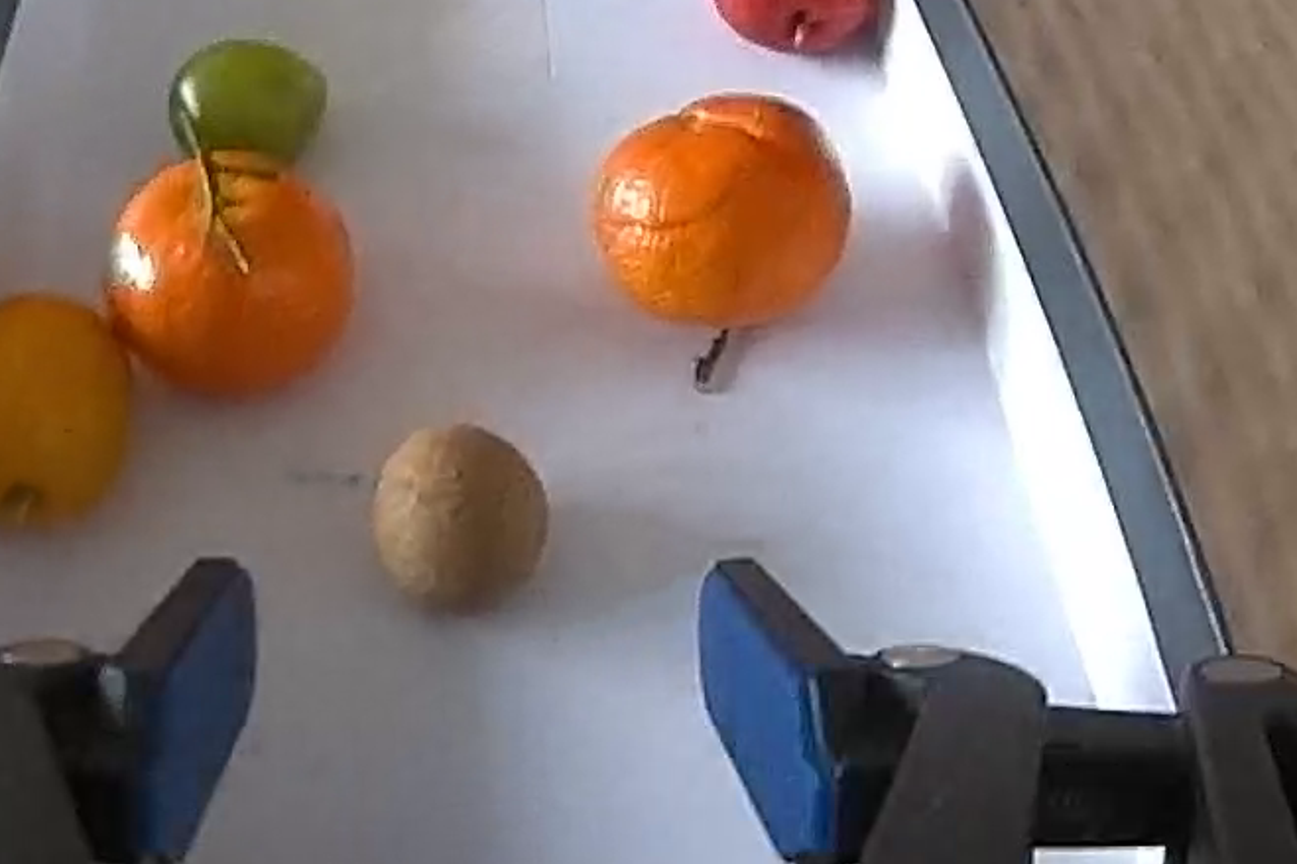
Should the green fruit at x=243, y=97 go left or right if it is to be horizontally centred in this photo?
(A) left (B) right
(B)
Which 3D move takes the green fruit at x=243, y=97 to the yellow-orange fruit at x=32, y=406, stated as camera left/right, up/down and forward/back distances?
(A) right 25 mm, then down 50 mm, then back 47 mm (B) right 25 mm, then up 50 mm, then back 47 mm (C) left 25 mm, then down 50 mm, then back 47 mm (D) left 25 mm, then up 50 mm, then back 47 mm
(C)
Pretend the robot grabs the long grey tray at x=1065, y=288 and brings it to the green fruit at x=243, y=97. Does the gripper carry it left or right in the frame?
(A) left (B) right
(A)
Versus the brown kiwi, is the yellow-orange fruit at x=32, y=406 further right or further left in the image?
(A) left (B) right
(A)
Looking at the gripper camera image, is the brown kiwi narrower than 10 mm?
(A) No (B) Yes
(A)
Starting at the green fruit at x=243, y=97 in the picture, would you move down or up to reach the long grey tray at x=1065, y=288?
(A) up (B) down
(B)
